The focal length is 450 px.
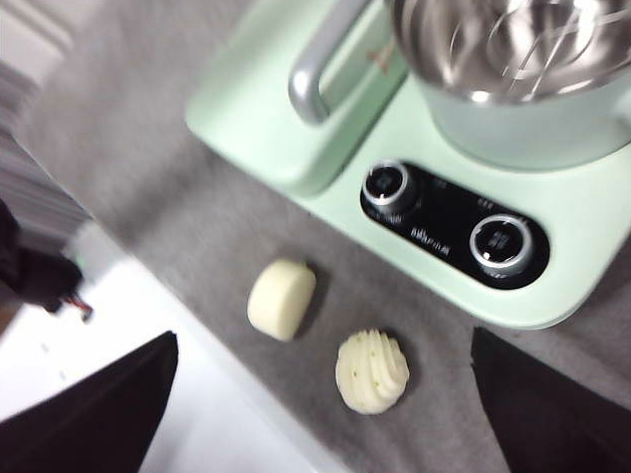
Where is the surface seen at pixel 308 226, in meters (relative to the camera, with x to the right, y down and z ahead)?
(-0.006, -0.009, 0.415)

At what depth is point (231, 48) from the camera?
1.333 feet

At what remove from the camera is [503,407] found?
102 millimetres

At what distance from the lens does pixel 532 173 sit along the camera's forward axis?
0.914 ft

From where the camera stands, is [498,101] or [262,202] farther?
[262,202]

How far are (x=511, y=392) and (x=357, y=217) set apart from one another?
9.29 inches

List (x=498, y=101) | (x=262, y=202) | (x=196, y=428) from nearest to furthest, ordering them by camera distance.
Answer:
(x=498, y=101) → (x=196, y=428) → (x=262, y=202)

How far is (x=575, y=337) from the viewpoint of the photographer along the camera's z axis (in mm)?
289

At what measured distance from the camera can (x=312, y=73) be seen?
304 mm

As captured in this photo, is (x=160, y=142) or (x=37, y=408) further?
(x=160, y=142)

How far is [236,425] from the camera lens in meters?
0.39

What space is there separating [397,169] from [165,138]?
353 mm

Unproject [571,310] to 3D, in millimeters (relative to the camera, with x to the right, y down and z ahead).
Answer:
(142, 41, 251)

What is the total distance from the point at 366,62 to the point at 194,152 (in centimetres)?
26.3

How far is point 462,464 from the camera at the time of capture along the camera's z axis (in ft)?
0.98

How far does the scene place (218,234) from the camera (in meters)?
0.47

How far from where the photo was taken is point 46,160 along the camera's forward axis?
0.67m

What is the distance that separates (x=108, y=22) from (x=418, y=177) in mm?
633

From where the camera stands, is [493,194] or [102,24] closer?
[493,194]

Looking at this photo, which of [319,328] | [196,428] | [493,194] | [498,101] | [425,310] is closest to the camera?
[498,101]

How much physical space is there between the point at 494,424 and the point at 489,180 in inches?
8.33

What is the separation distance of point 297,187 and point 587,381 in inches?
9.03

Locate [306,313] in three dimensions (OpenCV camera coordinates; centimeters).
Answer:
(-0.7, 6.6, 38.8)
